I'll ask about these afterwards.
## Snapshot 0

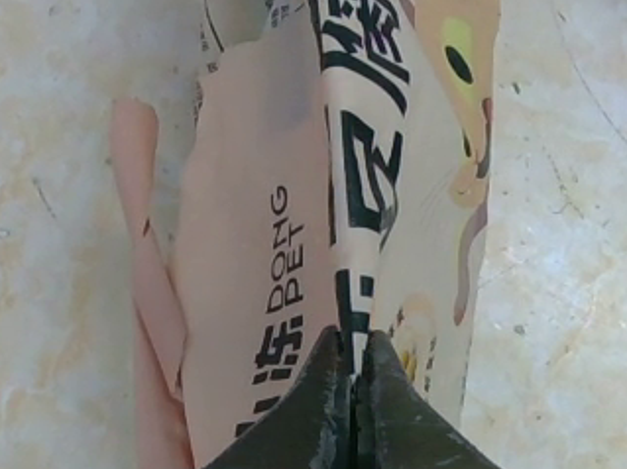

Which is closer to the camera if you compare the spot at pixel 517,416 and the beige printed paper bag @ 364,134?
The beige printed paper bag @ 364,134.
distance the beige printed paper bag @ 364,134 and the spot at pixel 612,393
231 mm.
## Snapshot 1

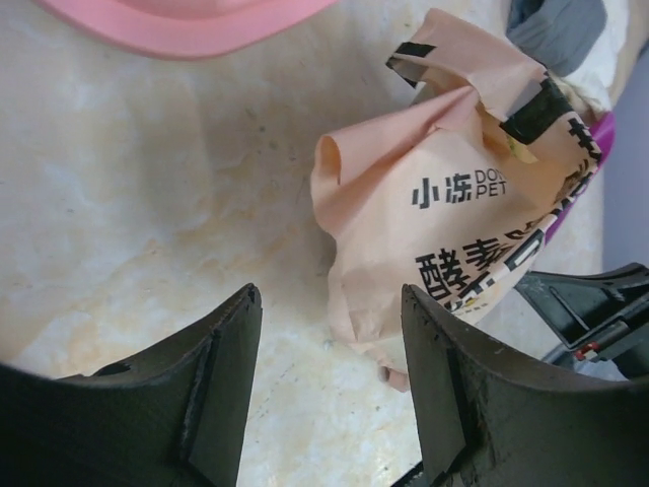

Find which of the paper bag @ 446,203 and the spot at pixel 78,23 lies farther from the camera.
The paper bag @ 446,203.
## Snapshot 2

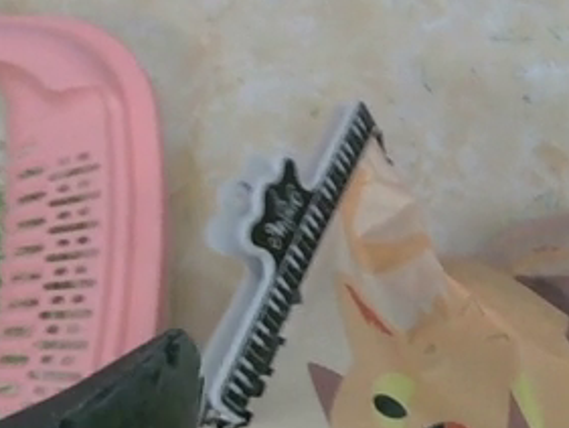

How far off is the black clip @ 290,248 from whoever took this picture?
310 mm.
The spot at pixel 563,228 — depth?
381 mm.
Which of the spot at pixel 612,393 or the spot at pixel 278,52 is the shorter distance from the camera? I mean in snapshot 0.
The spot at pixel 278,52.
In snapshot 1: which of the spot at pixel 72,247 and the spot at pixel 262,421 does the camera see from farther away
The spot at pixel 262,421.
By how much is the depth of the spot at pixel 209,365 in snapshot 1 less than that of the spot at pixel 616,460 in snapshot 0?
220 mm.
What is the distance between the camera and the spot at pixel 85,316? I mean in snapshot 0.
311 mm.
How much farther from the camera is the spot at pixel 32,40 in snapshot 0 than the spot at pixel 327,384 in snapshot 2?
45 mm.
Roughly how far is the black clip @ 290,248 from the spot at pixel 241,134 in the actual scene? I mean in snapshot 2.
166 mm.
